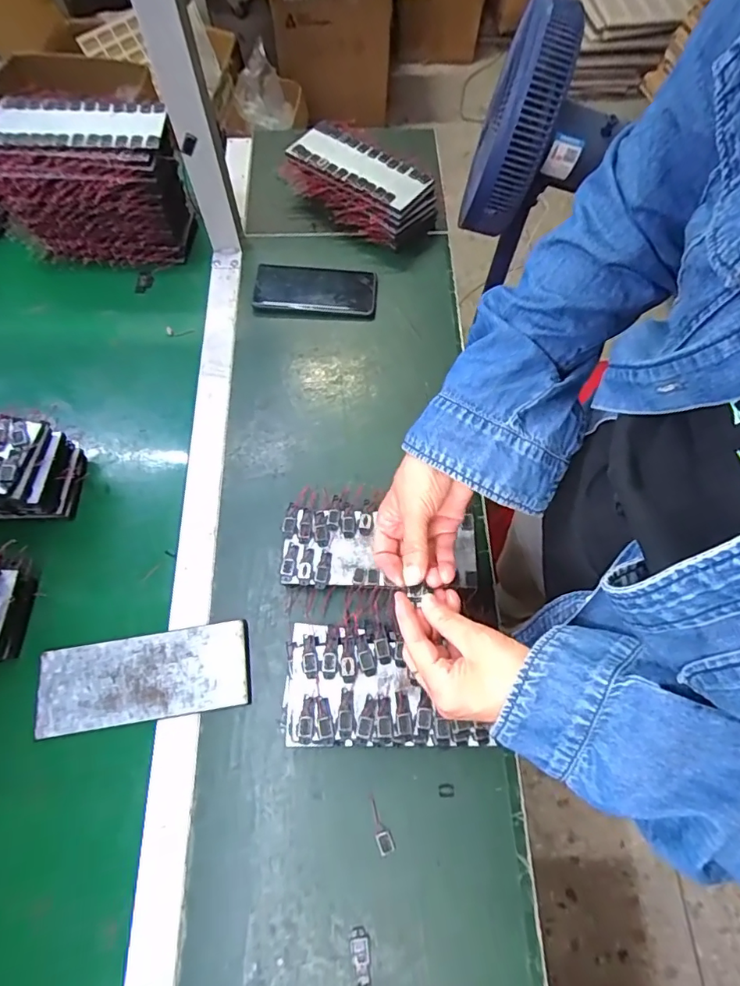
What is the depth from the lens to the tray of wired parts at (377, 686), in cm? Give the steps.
Opposite edges: (283, 732), (489, 732)
Actual span across the line of sight ≈ 19.6 cm
Span in pixels = 489 − 283 = 206 px
Focal length ≈ 510 px
Depth = focal length × actual span ÷ span in pixels = 510 × 19.6 ÷ 206 = 48.5 cm
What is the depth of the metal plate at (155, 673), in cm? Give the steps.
Opposite edges: (37, 696), (248, 661)
Actual span across the line of sight ≈ 21.0 cm
Span in pixels = √((248 − 37)² + (696 − 661)²) = 214 px
Depth = focal length × actual span ÷ span in pixels = 510 × 21.0 ÷ 214 = 50.0 cm
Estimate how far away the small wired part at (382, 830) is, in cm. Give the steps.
Opposite edges: (371, 797), (390, 854)
Actual span across the line of sight ≈ 5.4 cm
Span in pixels = √((390 − 371)² + (854 − 797)²) = 60 px
Depth = focal length × actual span ÷ span in pixels = 510 × 5.4 ÷ 60 = 45.9 cm
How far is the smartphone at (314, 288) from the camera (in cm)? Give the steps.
Opposite edges: (254, 288), (377, 296)
Actual span across the line of sight ≈ 16.8 cm
Span in pixels = √((377 − 254)² + (296 − 288)²) = 123 px
Depth = focal length × actual span ÷ span in pixels = 510 × 16.8 ÷ 123 = 69.7 cm
